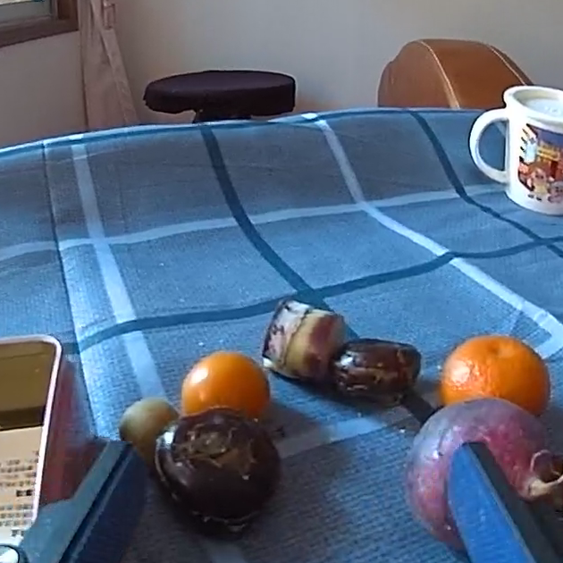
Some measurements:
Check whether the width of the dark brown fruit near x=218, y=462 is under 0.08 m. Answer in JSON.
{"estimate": true}
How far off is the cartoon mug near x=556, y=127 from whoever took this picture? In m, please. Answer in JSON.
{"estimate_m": 0.399}
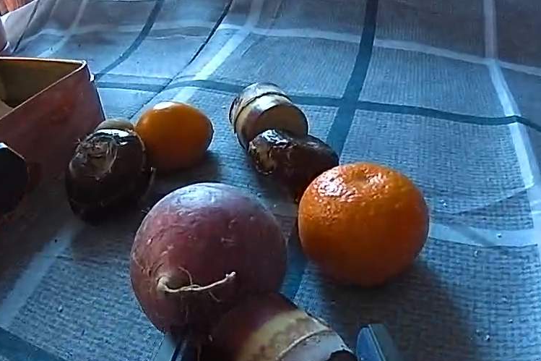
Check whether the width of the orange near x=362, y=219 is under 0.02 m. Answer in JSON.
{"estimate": false}
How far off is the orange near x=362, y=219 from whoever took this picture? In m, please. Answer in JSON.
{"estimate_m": 0.144}
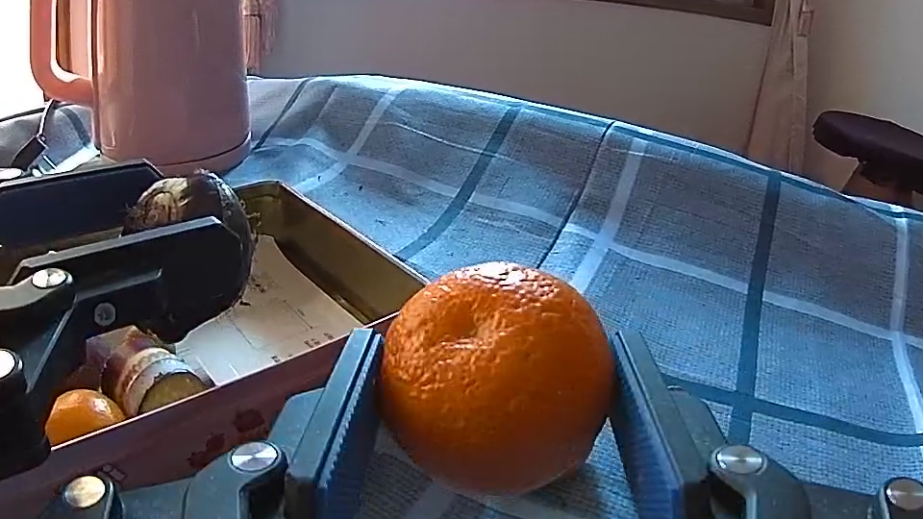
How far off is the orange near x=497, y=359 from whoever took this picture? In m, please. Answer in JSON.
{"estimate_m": 0.098}
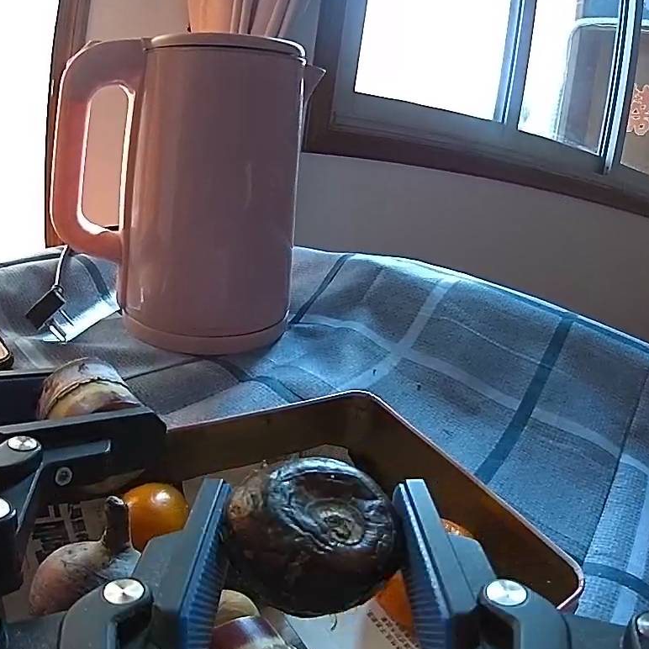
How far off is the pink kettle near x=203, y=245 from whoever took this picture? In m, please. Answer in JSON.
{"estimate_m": 0.351}
